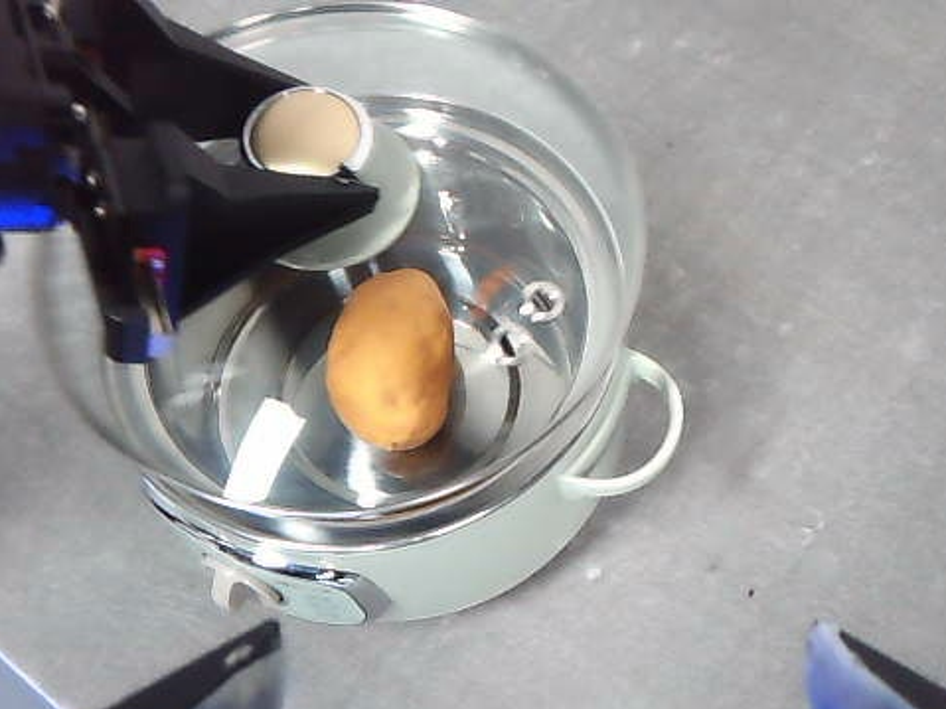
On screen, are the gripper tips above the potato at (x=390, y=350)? no
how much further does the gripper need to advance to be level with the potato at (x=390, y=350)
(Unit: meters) 0.300 meters
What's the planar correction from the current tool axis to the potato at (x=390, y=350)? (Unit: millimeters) left by 75 millimeters and down by 27 millimeters
